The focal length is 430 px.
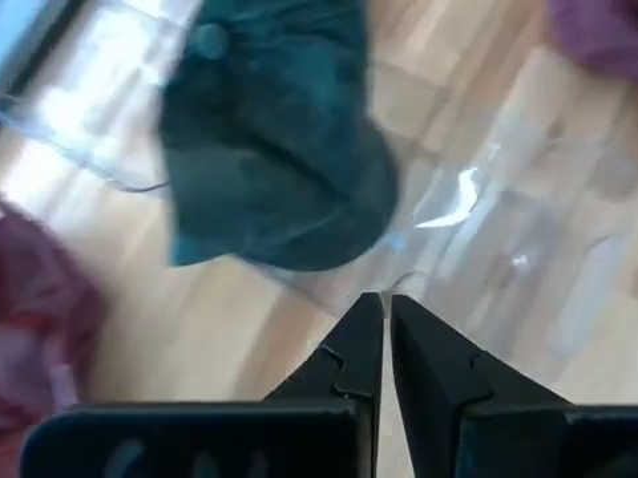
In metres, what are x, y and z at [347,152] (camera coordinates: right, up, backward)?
(0.017, 0.051, -0.252)

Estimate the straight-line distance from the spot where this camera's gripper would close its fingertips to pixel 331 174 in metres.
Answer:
0.16

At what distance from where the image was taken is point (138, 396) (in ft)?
1.23

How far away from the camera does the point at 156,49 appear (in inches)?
16.93

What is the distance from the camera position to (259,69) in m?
0.23

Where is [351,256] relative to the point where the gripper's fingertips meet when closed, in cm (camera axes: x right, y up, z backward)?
(0.9, 0.5, -25.3)

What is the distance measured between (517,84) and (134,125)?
35.6cm

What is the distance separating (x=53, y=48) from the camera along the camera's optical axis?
1.461 feet

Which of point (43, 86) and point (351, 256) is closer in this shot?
point (351, 256)

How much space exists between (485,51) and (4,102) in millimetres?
463

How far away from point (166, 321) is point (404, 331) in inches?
13.27

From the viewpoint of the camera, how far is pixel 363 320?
8.7cm

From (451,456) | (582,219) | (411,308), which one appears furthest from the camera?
(582,219)

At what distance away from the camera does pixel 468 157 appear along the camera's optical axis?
371 millimetres

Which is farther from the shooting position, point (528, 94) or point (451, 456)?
point (528, 94)

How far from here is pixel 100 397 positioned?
1.245 ft

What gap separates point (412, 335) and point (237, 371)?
0.31 meters

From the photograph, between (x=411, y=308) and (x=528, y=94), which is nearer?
(x=411, y=308)

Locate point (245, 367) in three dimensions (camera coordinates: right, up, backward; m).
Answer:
(-0.061, -0.108, -0.367)

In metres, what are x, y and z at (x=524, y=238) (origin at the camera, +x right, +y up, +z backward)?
(0.175, 0.001, -0.352)

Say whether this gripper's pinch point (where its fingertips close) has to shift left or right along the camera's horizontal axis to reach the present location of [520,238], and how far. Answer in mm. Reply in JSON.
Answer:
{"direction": "right", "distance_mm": 152}

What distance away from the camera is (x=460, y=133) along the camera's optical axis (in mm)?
375

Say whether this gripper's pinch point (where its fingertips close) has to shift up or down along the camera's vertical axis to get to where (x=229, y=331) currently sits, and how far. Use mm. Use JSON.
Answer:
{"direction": "down", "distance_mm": 59}

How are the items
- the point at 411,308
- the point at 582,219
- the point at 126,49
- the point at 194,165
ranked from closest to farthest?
the point at 411,308 < the point at 194,165 < the point at 582,219 < the point at 126,49

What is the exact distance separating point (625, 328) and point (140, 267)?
416 mm

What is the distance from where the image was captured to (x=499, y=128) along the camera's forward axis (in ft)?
1.22

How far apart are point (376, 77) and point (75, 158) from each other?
0.962ft
